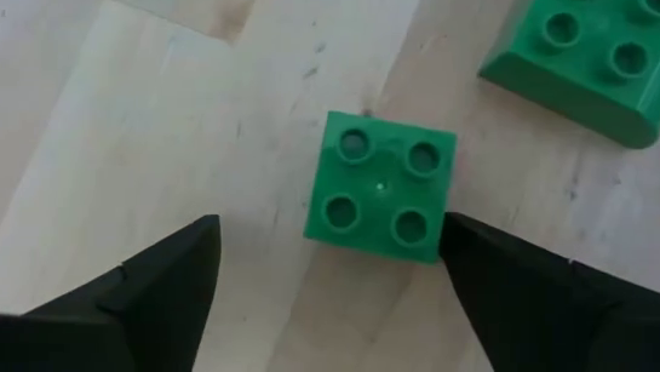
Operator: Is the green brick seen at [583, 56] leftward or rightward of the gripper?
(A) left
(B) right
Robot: B
